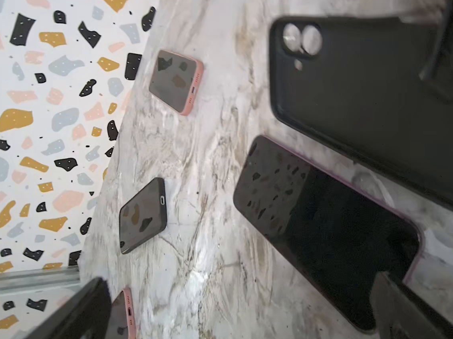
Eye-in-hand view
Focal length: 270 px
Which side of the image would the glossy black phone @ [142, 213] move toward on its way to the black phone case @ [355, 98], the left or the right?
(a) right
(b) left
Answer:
(a)
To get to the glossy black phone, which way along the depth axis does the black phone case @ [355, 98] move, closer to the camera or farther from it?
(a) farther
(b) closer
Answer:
(a)
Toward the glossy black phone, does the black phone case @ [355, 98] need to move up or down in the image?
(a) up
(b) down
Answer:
(b)
